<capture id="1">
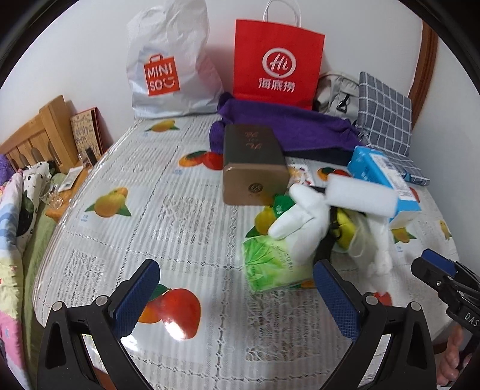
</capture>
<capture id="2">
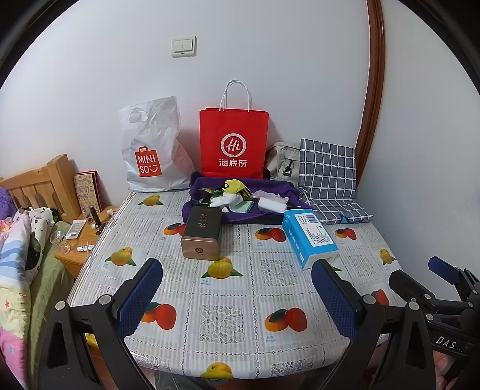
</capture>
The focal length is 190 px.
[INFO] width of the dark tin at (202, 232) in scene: 8 cm
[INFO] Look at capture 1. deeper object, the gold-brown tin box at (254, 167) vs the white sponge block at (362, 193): the gold-brown tin box
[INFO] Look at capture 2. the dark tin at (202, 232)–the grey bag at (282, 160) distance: 43 cm
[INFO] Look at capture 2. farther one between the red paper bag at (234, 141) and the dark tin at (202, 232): the red paper bag
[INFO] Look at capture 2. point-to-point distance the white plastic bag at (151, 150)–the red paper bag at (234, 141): 27 cm
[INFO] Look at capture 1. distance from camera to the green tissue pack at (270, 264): 17 cm
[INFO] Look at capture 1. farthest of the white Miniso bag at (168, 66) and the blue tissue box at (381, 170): the white Miniso bag
